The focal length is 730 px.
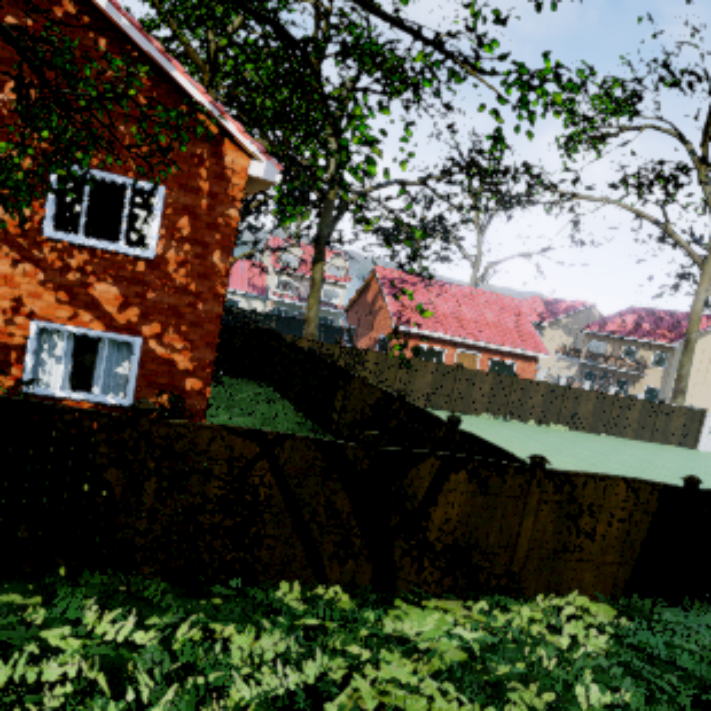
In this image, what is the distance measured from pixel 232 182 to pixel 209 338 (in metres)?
3.19

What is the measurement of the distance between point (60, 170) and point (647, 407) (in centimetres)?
3715

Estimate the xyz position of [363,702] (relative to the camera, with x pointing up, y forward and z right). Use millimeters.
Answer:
(-4086, 8282, 107)

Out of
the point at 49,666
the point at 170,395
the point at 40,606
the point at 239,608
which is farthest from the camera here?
the point at 170,395

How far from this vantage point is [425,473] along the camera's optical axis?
1144 centimetres

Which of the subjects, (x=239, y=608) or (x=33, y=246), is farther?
(x=33, y=246)

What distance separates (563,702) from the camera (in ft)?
29.4

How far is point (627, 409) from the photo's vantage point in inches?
1601

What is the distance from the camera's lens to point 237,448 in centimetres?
1052

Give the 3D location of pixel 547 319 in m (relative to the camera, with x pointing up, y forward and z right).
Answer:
(3.57, 78.92, 20.97)

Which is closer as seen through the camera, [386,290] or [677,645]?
[677,645]

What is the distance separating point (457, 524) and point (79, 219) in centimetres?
927

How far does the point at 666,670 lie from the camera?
10328mm

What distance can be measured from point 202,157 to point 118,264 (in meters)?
2.71

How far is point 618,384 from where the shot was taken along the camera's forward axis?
217ft

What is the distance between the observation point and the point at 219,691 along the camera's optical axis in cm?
801

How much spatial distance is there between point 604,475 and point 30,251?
1135cm

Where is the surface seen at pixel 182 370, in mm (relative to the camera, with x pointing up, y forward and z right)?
(-382, 15518, -3534)

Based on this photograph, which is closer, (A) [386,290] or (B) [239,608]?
(B) [239,608]

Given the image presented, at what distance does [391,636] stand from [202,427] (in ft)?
12.9

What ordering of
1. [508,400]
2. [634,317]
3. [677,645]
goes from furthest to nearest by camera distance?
[634,317]
[508,400]
[677,645]

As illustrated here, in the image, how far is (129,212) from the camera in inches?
592

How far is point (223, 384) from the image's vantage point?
31120 mm
